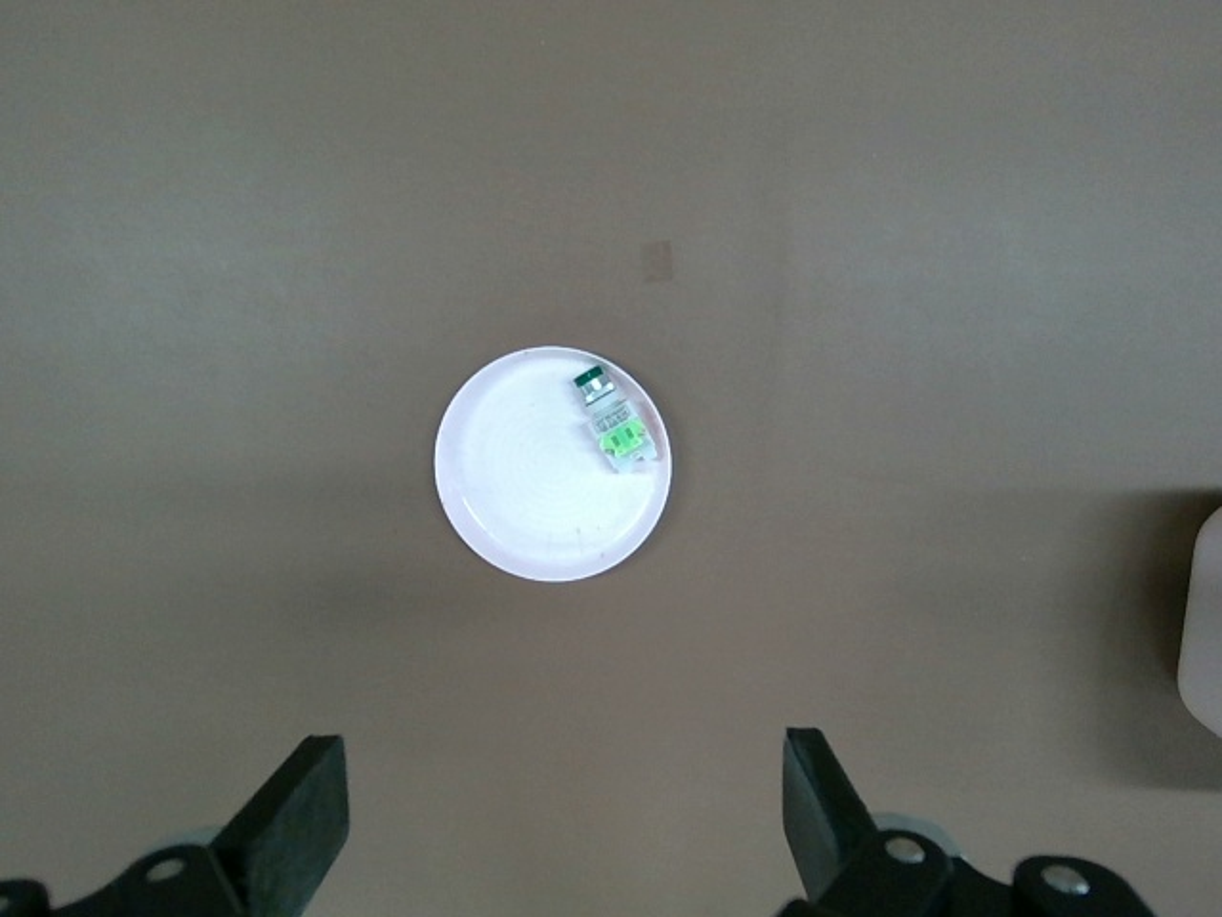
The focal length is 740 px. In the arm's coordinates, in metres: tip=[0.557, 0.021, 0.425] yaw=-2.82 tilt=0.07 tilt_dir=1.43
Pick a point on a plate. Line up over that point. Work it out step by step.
Plate: at (531, 495)
Where the gripper would land: (621, 463)
Error right in the picture ≈ -0.072 m
Error up in the picture ≈ -0.027 m
Picture right, in the arm's axes = (cos(yaw), sin(yaw)) = (cos(-2.82), sin(-2.82)) = (-0.949, -0.316)
Picture up, in the arm's axes = (-sin(yaw), cos(yaw)) = (0.316, -0.949)
Move = error right * picture right + error up * picture up = -0.072 * (-0.949, -0.316) + (-0.027) * (0.316, -0.949) = (0.060, 0.048) m
New position = tip + move = (0.557, 0.021) + (0.060, 0.048) = (0.617, 0.069) m
Distance to move = sqrt(0.060^2 + 0.048^2) = 0.077 m
Lined up already (within 0.02 m)? 0.077 >= 0.02, so no
